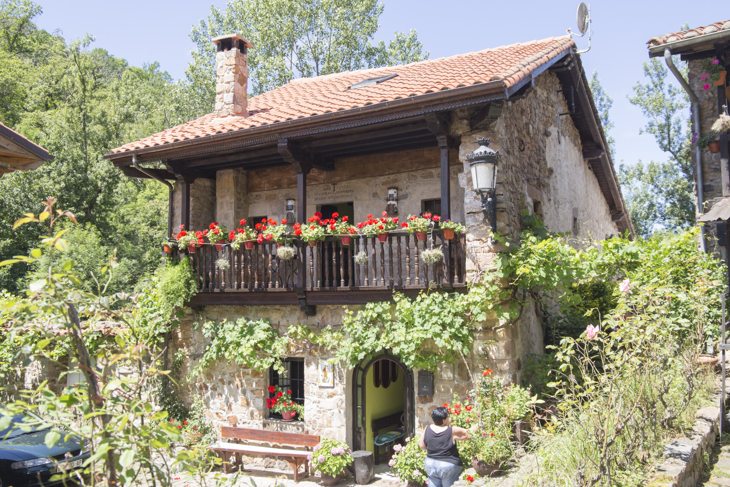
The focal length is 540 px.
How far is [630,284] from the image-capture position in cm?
596

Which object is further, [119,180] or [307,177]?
[119,180]

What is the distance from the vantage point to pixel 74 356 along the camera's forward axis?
245 cm

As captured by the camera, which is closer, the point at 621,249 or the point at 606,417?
the point at 606,417

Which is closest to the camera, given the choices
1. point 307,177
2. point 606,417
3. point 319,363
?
point 606,417

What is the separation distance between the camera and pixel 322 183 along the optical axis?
32.6 feet

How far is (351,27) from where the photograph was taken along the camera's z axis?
2184 centimetres

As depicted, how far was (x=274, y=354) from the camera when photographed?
8500mm

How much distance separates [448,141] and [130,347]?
6041 millimetres

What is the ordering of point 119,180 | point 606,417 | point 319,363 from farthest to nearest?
point 119,180
point 319,363
point 606,417

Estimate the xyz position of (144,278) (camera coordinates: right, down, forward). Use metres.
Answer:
(-7.65, 1.21, 18.80)

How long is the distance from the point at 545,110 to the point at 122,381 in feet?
31.9

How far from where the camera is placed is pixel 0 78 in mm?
20469

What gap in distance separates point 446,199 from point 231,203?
4.62m

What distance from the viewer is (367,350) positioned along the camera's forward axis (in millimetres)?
7660

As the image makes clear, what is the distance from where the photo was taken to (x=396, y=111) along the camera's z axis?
7375 mm

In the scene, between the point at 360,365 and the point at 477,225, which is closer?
the point at 477,225

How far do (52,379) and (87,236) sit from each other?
741 cm

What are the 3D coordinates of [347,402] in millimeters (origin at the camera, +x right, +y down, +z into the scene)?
(-271, 2431, 8289)

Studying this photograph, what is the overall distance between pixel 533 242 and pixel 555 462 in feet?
11.5

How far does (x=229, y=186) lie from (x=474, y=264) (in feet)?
17.2

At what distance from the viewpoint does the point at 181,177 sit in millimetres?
9711

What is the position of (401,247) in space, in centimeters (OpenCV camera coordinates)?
(53, 5, 783)
